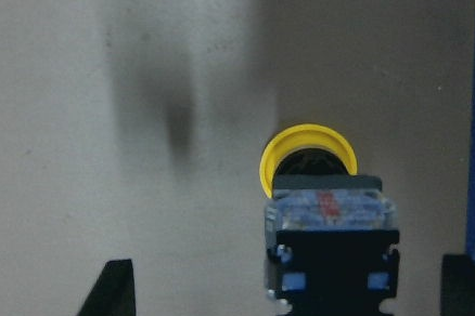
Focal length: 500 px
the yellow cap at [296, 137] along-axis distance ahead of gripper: 4 cm
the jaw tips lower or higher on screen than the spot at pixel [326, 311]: higher
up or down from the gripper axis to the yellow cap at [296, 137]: up
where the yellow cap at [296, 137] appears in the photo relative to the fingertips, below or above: above
